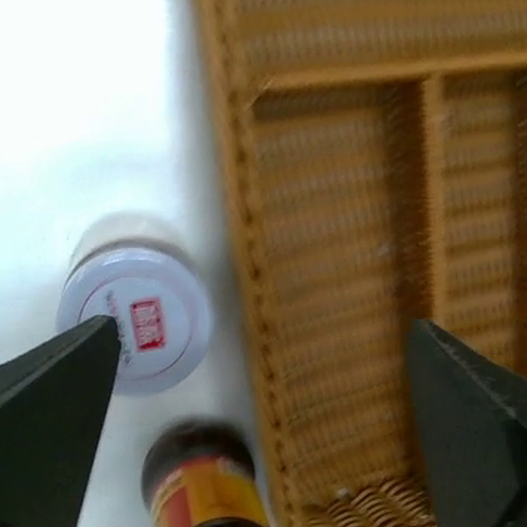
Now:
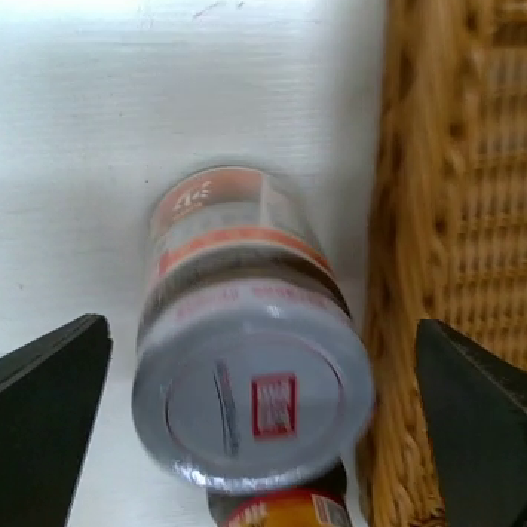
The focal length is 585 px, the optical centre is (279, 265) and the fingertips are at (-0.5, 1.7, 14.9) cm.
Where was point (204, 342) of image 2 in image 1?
[97, 281]
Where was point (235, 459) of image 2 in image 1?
[128, 370]
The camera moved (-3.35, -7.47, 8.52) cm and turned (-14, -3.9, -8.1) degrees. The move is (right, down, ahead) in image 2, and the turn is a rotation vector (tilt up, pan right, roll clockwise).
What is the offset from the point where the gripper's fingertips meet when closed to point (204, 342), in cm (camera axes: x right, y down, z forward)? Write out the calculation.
Match in image 1: (97, 281)
Lens distortion: small
With the camera's turn undone = (97, 281) rotated by (14, 3.9, 8.1) degrees = (145, 114)
Shift in y = 114 - 342 = -228 px
Pixels from centre = 114 - 265 = -151 px
Depth = (focal length × move down - pixels from centre × move ahead) / shift = (585 × (-7.47) - (-151) × 8.52) / (-228) = (-4369.95 - (-1286.52)) / (-228) = -3083.43 / (-228) = 13.5 cm
Right of the camera = (x - centre x) × depth / focal length = (204 - 279) × 13.5 / 585 = -1.7 cm
Down from the camera = (y - centre y) × depth / focal length = (342 - 265) × 13.5 / 585 = 1.8 cm
From the fingertips = (right, down, depth) - fingertips = (-1.7, 1.8, 13.5) - (-0.5, 1.7, 14.9) = (-1.2, 0.1, -1.4) cm
Between the fingers? maybe
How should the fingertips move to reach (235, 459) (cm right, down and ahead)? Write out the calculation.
Match in image 1: (128, 370)
Lens distortion: small
With the camera's turn undone = (128, 370) rotated by (14, 3.9, 8.1) degrees = (168, 207)
Shift in y = 207 - 459 = -252 px
Pixels from centre = 207 - 265 = -58 px
Depth = (focal length × move down - pixels from centre × move ahead) / shift = (585 × (-7.47) - (-58) × 8.52) / (-252) = (-4369.95 - (-494.16)) / (-252) = -3875.79 / (-252) = 15.4 cm
Right of the camera = (x - centre x) × depth / focal length = (235 - 279) × 15.4 / 585 = -1.2 cm
Down from the camera = (y - centre y) × depth / focal length = (459 - 265) × 15.4 / 585 = 5.1 cm
From the fingertips = (right, down, depth) - fingertips = (-1.2, 5.1, 15.4) - (-0.5, 1.7, 14.9) = (-0.7, 3.4, 0.5) cm
Between the fingers? no
